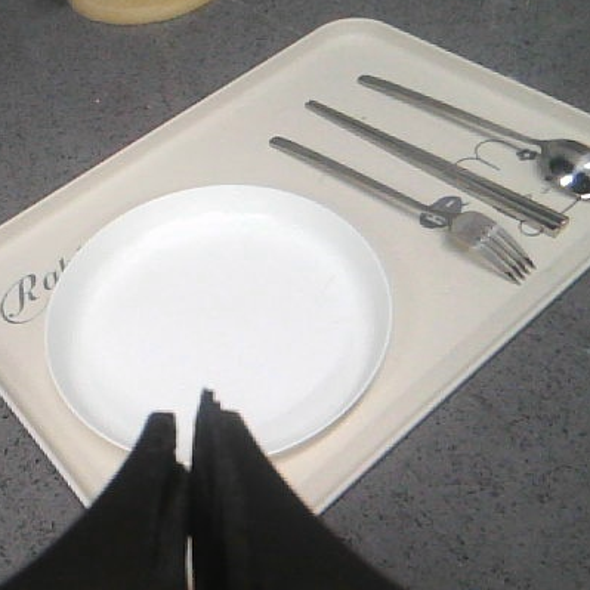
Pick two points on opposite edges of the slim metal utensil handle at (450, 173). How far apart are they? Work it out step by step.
Real span ≈ 18.8 cm
Edge pixels: (306, 103), (561, 227)
Span in pixels = √((561 − 306)² + (227 − 103)²) = 284 px
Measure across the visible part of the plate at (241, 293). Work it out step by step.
Real span ≈ 18.3 cm
Edge pixels: (46, 336), (391, 307)
Span in pixels = √((391 − 46)² + (336 − 307)²) = 346 px
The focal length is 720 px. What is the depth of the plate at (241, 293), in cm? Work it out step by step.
Distance from the camera = focal length × real span ÷ span in pixels = 720 × 18.3 ÷ 346 = 38.1 cm
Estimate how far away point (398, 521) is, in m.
0.32
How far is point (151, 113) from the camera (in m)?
0.53
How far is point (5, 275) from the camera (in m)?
0.45
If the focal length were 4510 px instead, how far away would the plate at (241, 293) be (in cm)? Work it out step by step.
Distance from the camera = focal length × real span ÷ span in pixels = 4510 × 18.3 ÷ 346 = 238.5 cm
